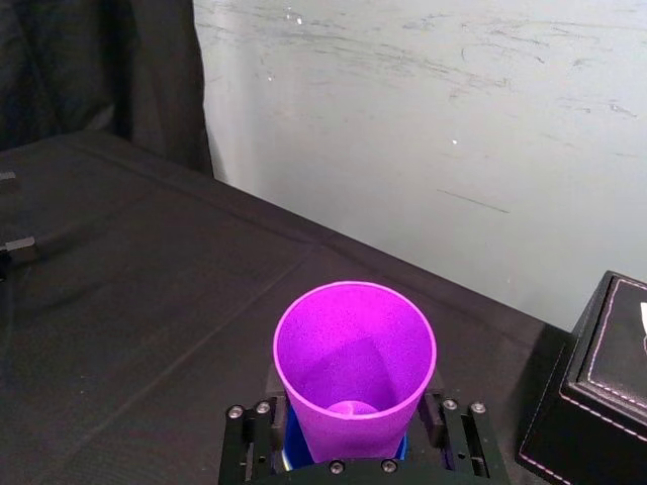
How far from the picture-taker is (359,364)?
0.191m

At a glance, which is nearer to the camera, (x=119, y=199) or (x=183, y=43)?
(x=119, y=199)

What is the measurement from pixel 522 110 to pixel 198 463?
557mm

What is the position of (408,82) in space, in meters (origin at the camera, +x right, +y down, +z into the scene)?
(0.128, -0.261, 0.620)

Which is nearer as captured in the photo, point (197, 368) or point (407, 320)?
point (407, 320)

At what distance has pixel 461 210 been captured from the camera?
671mm

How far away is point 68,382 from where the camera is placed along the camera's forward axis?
1.073 feet

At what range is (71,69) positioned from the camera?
68.7cm

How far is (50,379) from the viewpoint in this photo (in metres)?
0.329

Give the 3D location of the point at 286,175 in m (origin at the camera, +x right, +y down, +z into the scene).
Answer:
(-0.093, -0.168, 0.909)

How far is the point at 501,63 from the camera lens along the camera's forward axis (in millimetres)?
526

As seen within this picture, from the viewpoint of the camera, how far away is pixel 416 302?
0.401m

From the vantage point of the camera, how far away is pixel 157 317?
1.263 ft

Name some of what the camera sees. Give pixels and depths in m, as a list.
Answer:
- black tissue box (602, 395): 0.215 m
- purple cup (353, 369): 0.193 m

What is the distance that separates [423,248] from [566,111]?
0.332 m

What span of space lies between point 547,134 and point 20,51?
807mm

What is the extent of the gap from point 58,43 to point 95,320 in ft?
1.787

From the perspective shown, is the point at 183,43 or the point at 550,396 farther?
the point at 183,43
